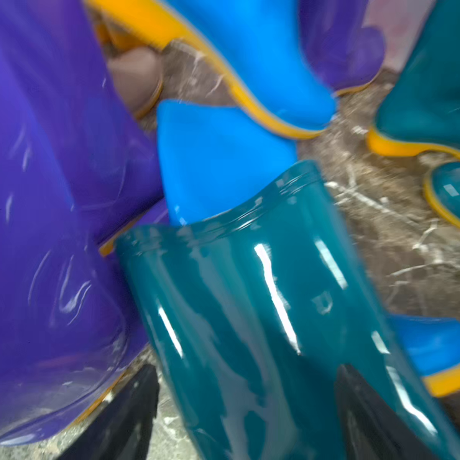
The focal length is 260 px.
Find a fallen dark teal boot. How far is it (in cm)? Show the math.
Location: (258, 318)
Edge pixels: (173, 398), (385, 311)
Apparent span = sqrt((385 - 173)**2 + (398 - 311)**2) = 229 px
Real span ~ 14.1 cm
Distance from the camera = focal length * real span / apparent span = 260 * 14.1 / 229 = 16.0 cm
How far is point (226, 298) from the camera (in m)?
0.178
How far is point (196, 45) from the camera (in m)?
0.184
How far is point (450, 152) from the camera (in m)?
0.367
